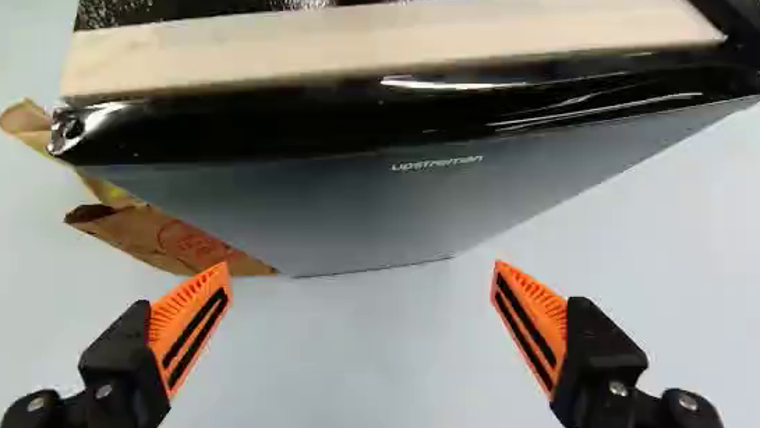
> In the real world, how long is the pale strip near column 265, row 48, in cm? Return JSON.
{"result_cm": 41.3}
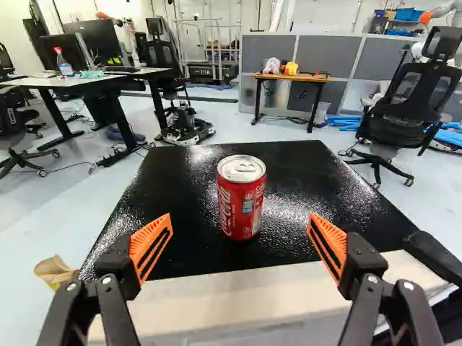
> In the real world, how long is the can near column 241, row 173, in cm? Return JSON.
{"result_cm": 11.2}
